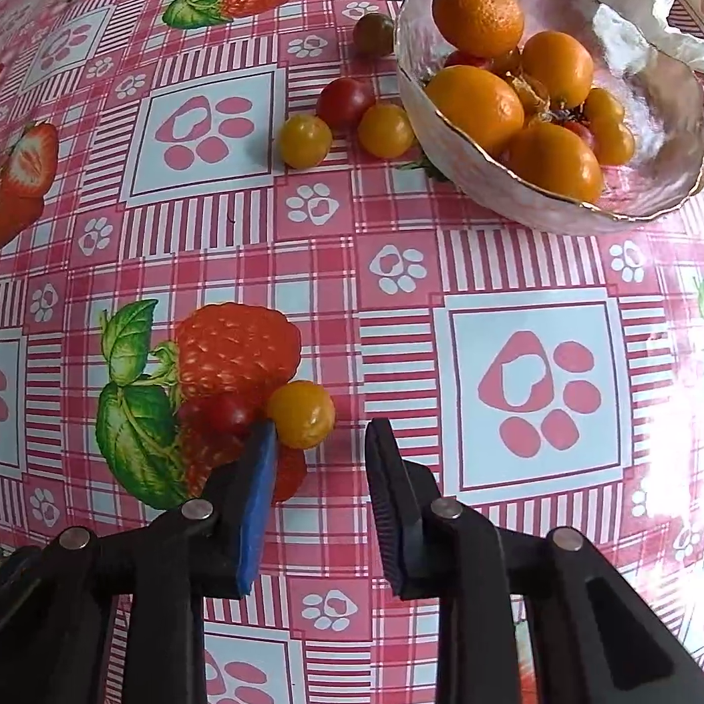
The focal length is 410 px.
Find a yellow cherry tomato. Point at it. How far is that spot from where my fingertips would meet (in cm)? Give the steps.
Where the fingertips would meet: at (322, 441), depth ≈ 12.9 cm
Yellow cherry tomato: at (301, 410), depth ≈ 12.4 cm
Forward = object depth − fingertip depth = 12.4 − 12.9 = -0.5 cm
Right of the fingertips ≈ -0.7 cm
Down from the fingertips ≈ -1.1 cm
Distance = √(forward² + right² + down²) = √((-0.5)² + (-0.7)² + (-1.1)²) = 1.4 cm
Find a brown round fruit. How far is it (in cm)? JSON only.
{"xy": [371, 37], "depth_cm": 15.0}
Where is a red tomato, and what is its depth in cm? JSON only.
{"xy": [346, 99], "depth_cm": 14.1}
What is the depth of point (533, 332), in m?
0.134
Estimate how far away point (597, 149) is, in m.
0.128
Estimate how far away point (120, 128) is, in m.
0.176
